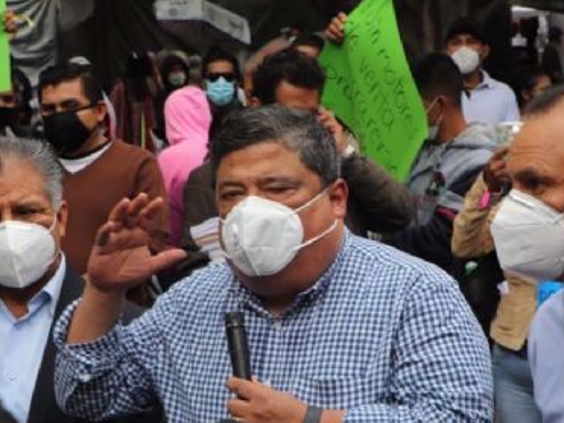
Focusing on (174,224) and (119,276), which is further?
(174,224)

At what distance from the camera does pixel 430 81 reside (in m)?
6.93

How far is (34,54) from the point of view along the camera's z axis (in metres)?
18.2

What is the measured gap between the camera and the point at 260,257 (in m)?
3.31

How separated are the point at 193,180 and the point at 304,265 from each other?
3.28m

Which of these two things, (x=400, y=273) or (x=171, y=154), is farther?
(x=171, y=154)

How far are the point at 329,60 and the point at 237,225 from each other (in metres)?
3.58

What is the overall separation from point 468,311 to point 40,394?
114cm

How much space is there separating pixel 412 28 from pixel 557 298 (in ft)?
41.2

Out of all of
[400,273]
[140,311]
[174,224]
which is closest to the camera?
[400,273]

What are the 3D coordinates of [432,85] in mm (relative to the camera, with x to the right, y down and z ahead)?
(638, -532, 6868)

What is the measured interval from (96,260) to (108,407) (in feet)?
1.13

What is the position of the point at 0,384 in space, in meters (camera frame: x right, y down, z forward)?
(-0.68, 0.42, 3.92)

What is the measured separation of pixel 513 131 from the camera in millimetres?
6081

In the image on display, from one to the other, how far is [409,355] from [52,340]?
3.59 feet

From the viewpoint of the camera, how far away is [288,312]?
3.30m

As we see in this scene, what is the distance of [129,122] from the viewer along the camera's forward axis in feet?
43.2

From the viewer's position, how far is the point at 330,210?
3486mm

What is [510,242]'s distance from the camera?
3634 mm

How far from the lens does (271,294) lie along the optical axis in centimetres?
334

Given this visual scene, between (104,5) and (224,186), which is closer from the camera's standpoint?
(224,186)

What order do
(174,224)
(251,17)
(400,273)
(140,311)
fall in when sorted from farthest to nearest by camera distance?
(251,17), (174,224), (140,311), (400,273)

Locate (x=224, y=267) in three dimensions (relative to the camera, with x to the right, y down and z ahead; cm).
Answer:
(-13, 12, 359)
